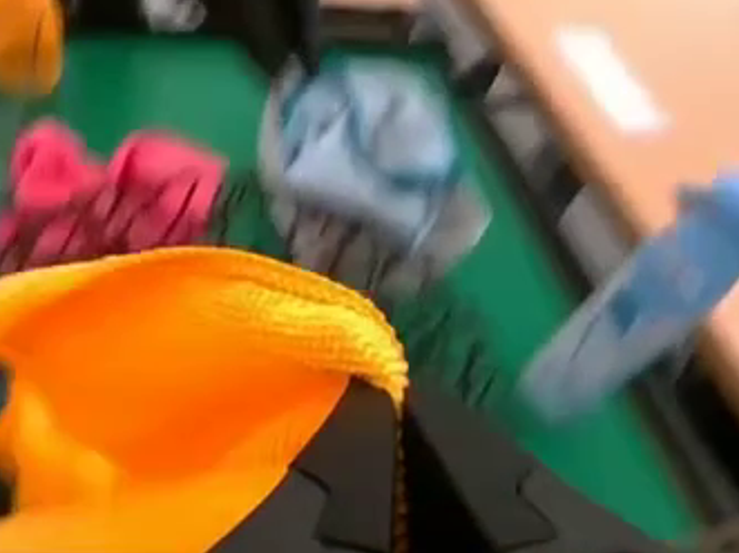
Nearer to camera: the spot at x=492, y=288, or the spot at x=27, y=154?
the spot at x=27, y=154
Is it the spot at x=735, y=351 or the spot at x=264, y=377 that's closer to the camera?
the spot at x=264, y=377
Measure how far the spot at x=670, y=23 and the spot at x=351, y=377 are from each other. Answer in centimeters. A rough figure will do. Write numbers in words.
one hundred ten centimetres
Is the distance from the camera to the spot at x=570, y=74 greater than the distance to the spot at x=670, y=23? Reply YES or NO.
NO
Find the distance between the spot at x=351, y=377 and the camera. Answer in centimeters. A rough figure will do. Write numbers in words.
ten centimetres
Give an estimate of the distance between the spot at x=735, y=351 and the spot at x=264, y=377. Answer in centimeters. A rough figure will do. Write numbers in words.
sixty-five centimetres
